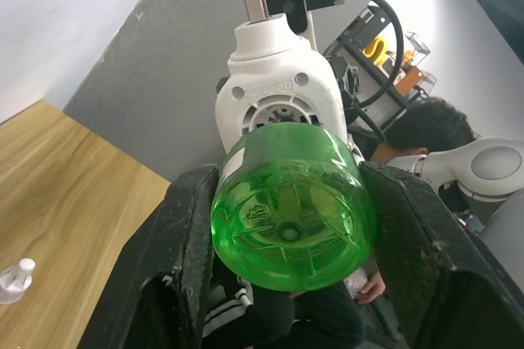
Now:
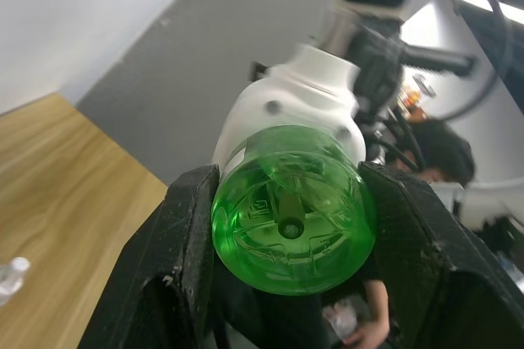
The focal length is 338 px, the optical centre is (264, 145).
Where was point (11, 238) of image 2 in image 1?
[17, 242]
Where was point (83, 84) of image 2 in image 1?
[69, 86]
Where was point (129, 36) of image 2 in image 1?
[107, 35]
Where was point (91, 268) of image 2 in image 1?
[95, 260]
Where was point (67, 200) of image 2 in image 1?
[65, 201]
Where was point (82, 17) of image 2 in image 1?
[52, 28]
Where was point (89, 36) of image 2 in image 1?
[64, 43]
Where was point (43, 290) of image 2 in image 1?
[52, 284]
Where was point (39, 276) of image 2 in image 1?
[47, 273]
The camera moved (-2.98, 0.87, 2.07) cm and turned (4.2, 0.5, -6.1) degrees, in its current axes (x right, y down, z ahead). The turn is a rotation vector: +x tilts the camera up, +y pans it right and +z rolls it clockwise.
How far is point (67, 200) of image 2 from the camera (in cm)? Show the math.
In image 1: (65, 201)
Lens distortion: small
With the camera's turn undone = (65, 201) rotated by (-4.2, -0.5, 6.1) degrees = (52, 205)
Disparity in x = 52 - 67 = -15 px
Pixels from centre = 52 - 264 = -212 px
Depth = (focal length * move right - pixels from centre * move ahead) / disparity = (338 * (-2.98) - (-212) * 2.07) / (-15) = (-1007.24 - (-438.84)) / (-15) = -568.4 / (-15) = 37.9 cm
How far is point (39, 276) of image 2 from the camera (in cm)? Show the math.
In image 1: (47, 273)
Lens distortion: small
With the camera's turn undone = (47, 273) rotated by (-4.2, -0.5, 6.1) degrees = (22, 278)
Disparity in x = 22 - 39 = -17 px
Pixels from centre = 22 - 264 = -242 px
Depth = (focal length * move right - pixels from centre * move ahead) / disparity = (338 * (-2.98) - (-242) * 2.07) / (-17) = (-1007.24 - (-500.94)) / (-17) = -506.3 / (-17) = 29.8 cm
